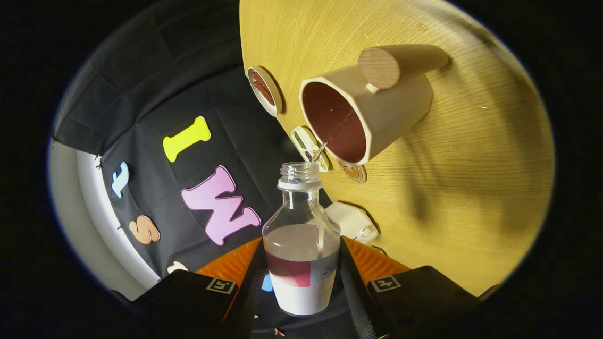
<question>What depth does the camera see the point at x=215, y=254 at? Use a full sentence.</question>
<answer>The distance between the lens and the point at x=215, y=254 is 68.8 centimetres.</answer>
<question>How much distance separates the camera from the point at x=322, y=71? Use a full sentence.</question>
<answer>Along the camera's viewing axis, the point at x=322, y=71 is 24.8 centimetres out.</answer>
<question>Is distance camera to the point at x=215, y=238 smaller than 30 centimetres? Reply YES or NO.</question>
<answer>NO</answer>
